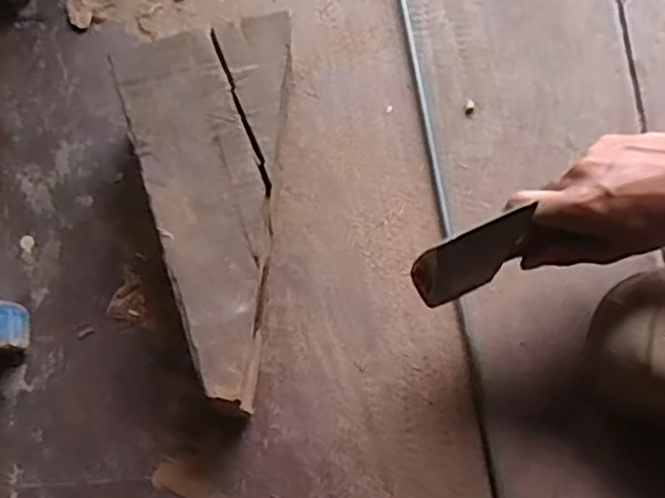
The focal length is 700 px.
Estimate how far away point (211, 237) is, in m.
0.47
